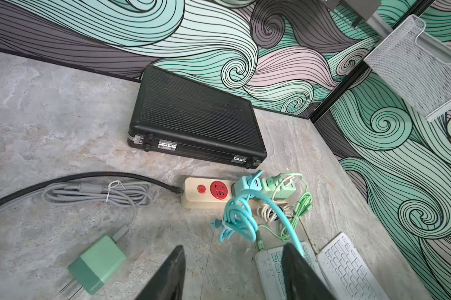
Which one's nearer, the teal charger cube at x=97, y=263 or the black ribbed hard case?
The teal charger cube is nearer.
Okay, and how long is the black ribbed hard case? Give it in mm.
About 286 mm, I think.
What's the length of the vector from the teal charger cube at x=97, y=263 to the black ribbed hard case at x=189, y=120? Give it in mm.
Roughly 256 mm.
